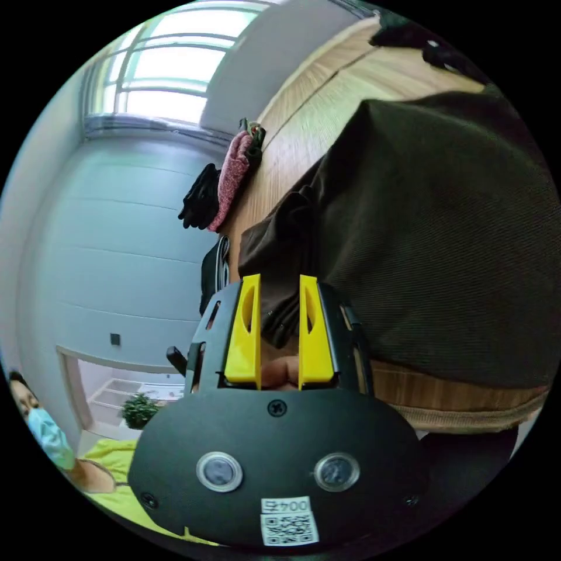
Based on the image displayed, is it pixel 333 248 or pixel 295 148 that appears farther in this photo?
pixel 295 148

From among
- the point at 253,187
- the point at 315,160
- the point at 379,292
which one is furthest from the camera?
the point at 253,187

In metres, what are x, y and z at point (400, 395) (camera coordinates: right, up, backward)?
(0.124, -0.115, -0.121)

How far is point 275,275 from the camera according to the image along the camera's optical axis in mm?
308

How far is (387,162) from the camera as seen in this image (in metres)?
0.127

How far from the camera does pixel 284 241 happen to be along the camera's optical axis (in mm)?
270

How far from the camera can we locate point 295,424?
0.041 meters

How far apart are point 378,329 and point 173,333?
1.782 m

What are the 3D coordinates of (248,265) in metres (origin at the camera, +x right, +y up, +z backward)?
(-0.081, 0.049, -0.387)

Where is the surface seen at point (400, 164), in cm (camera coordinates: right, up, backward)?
(12.2, 12.5, -11.4)

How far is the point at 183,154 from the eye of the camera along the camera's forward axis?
65.29 inches

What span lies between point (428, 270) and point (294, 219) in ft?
0.647

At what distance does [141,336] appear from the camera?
121.2cm

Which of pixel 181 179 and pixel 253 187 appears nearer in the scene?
pixel 253 187

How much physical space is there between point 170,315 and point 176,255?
2.088 feet

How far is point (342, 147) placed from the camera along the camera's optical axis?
0.172 m

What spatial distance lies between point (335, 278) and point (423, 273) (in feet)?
0.343

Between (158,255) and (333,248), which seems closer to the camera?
(333,248)

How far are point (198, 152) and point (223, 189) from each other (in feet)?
6.652

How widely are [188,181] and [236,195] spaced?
156.3 centimetres

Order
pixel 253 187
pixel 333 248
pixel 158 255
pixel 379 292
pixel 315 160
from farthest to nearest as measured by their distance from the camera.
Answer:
pixel 158 255, pixel 253 187, pixel 315 160, pixel 333 248, pixel 379 292

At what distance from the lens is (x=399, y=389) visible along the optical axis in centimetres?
12.5

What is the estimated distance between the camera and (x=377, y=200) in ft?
0.484
